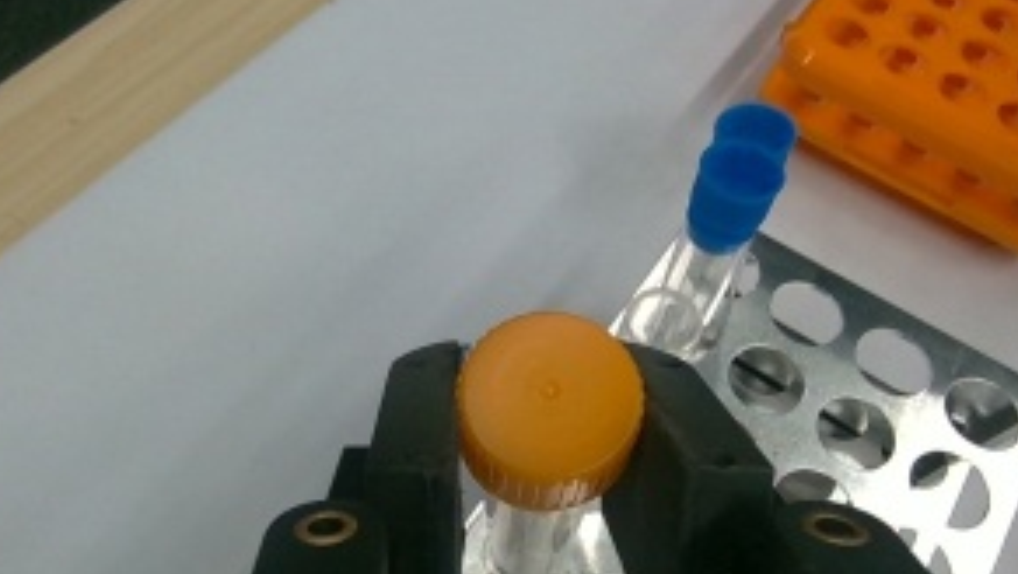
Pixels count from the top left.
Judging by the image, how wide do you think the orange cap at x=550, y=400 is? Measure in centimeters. 2.2 centimeters.
